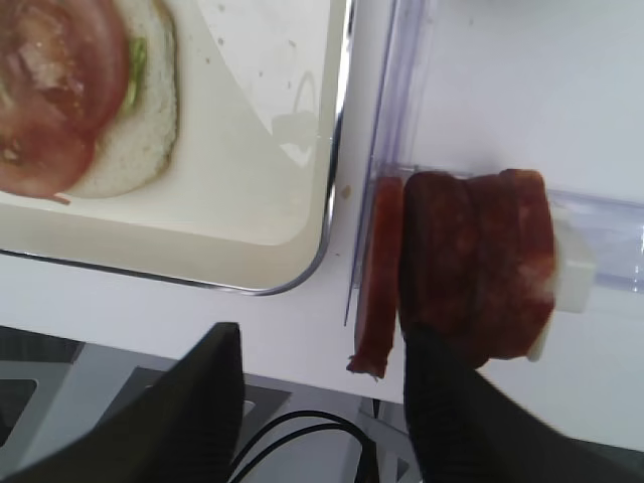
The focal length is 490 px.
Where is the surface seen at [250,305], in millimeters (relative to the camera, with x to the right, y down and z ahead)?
(-34, 36, 224)

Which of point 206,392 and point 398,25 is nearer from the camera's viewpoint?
point 206,392

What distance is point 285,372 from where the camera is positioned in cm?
23.6

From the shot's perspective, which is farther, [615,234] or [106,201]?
[106,201]

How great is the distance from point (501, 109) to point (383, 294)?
0.086 metres

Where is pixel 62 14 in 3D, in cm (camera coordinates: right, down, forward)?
(-8.5, -6.8, 16.0)

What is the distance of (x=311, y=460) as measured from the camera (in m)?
0.425

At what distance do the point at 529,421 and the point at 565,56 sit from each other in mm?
134

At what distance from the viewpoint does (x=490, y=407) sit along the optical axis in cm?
8.1

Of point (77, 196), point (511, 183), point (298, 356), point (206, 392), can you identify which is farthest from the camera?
point (298, 356)

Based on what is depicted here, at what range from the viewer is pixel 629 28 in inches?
6.33

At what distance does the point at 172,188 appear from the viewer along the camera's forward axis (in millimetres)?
204

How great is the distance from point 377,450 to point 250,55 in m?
0.350

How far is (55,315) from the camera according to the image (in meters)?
0.243

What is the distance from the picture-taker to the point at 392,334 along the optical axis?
0.137 meters

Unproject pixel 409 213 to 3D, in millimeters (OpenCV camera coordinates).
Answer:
(26, -4, 154)

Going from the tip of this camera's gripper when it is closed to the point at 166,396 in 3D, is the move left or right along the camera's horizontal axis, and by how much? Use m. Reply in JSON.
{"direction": "left", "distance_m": 0.027}

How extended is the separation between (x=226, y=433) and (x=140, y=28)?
0.132 meters

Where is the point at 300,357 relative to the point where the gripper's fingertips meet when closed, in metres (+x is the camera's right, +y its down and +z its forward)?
(-0.011, 0.029, 0.112)

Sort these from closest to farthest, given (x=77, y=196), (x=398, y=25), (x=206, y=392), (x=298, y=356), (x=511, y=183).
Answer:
(x=206, y=392), (x=511, y=183), (x=398, y=25), (x=77, y=196), (x=298, y=356)

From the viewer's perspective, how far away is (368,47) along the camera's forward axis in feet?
0.572

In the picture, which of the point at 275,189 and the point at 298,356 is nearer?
the point at 275,189

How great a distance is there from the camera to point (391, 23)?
17.0 cm

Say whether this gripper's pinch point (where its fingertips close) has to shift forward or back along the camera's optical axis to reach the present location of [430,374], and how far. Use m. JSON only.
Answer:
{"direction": "back", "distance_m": 0.023}

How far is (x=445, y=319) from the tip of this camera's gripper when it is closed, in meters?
0.048

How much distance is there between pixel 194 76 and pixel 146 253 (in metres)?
0.074

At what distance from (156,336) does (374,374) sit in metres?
0.133
